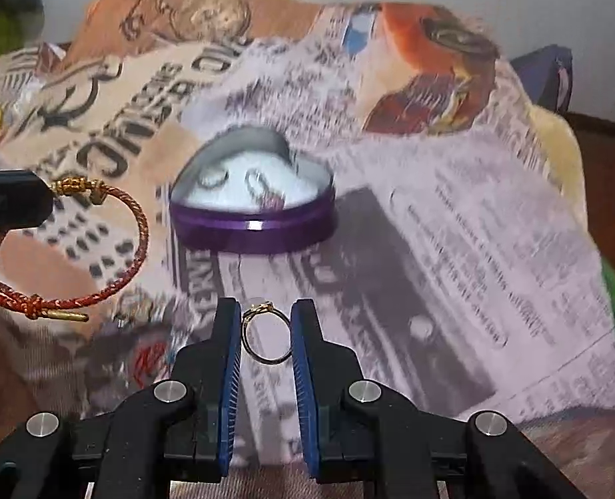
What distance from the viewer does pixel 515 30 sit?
1245 millimetres

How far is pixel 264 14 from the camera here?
603mm

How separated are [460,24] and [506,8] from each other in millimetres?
856

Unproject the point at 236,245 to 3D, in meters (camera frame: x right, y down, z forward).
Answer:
(-0.041, -0.002, 0.237)

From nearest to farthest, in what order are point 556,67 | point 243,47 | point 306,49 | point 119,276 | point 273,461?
point 273,461 → point 119,276 → point 243,47 → point 306,49 → point 556,67

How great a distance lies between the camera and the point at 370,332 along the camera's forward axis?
0.199 m

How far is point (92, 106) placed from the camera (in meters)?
0.325

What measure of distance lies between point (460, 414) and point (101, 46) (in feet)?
2.162

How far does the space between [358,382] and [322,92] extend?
34.7 cm

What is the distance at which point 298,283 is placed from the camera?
0.223 meters

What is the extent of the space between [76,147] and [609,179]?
175.3 centimetres

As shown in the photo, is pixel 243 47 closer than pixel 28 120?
No

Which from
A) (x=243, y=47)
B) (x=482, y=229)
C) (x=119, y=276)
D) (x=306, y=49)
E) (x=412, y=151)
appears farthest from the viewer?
(x=306, y=49)

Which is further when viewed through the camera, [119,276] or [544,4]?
[544,4]

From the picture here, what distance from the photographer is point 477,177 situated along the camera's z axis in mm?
294

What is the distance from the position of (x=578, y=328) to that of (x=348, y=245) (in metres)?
0.153

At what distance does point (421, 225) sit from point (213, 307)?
0.138 metres

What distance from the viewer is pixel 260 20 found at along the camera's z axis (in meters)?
0.580

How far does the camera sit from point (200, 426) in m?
0.072

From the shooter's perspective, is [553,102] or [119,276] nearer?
[119,276]

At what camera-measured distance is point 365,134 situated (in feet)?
1.133

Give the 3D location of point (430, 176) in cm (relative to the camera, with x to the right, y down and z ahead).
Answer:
(9.1, -5.2, 29.1)

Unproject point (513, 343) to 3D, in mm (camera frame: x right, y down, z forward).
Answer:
(108, 50, 193)
